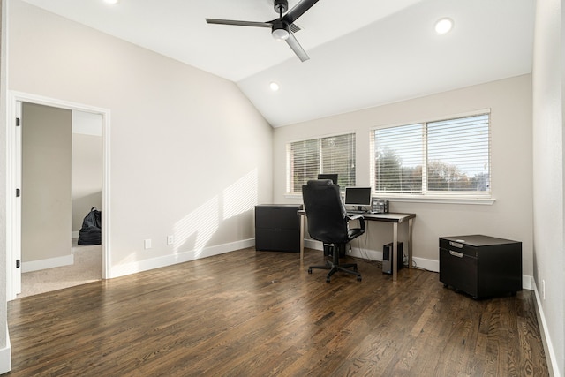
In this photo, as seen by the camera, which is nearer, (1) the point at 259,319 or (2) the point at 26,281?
(1) the point at 259,319

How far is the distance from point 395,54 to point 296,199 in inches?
113

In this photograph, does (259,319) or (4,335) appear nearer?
(4,335)

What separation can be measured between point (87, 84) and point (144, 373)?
310cm

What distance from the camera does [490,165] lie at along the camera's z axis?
3145 millimetres

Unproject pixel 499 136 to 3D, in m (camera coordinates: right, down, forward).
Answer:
(2.46, -0.59, 3.08)

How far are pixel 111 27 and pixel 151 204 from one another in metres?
2.16

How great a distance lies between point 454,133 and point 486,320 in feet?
7.28

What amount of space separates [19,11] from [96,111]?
106 centimetres

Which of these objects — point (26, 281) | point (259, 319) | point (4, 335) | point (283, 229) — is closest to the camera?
point (4, 335)

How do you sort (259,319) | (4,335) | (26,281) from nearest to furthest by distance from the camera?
(4,335) < (259,319) < (26,281)

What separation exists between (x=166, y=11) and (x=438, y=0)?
271 centimetres

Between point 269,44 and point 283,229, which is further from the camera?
point 283,229

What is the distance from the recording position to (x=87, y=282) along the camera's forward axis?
10.4 feet

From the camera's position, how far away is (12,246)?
8.96 feet

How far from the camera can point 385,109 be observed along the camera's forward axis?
4012 mm

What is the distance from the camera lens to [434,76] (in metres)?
3.34

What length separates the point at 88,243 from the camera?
5379 mm

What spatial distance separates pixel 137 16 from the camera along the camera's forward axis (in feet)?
9.59

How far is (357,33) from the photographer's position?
316 centimetres

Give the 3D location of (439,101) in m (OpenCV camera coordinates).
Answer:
(2.04, -1.14, 3.52)

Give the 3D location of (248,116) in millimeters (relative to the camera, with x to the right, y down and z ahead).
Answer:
(-631, -1344, 5027)

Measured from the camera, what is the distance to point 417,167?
377 centimetres
